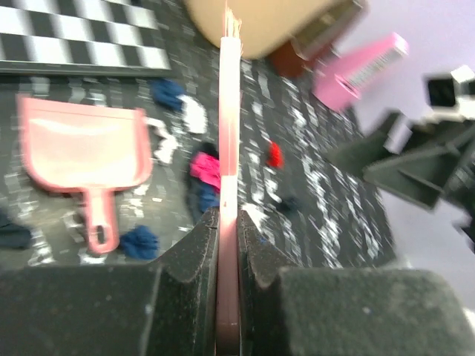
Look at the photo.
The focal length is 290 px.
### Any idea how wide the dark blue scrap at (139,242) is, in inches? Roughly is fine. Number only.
2

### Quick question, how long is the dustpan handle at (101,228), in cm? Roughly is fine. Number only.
8

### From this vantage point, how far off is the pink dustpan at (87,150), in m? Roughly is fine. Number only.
0.38

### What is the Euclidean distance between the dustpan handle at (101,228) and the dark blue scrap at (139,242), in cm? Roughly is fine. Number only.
5

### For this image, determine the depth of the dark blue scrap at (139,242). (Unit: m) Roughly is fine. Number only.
0.37

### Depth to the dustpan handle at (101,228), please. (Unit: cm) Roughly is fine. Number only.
33

